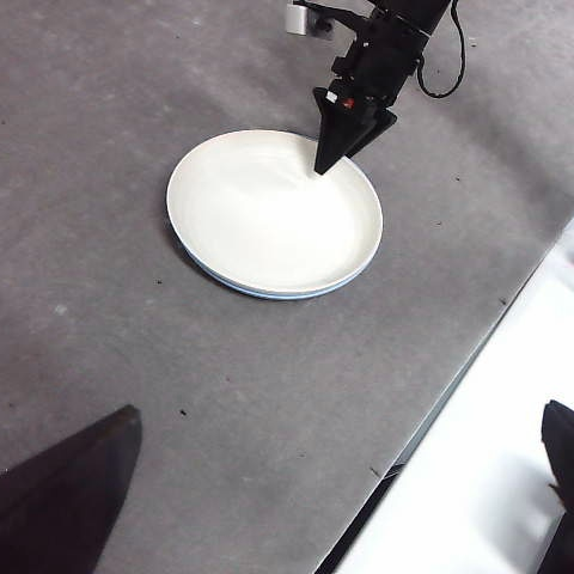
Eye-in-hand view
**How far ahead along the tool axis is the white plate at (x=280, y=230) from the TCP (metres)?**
Looks like 0.405 meters.

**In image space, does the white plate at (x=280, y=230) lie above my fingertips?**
Yep.

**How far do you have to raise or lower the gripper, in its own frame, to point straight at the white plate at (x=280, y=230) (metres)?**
The gripper should go 0.060 meters down.

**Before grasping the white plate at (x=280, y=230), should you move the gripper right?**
Nope

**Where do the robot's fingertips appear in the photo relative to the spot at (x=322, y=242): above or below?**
In the photo, the robot's fingertips are below the spot at (x=322, y=242).

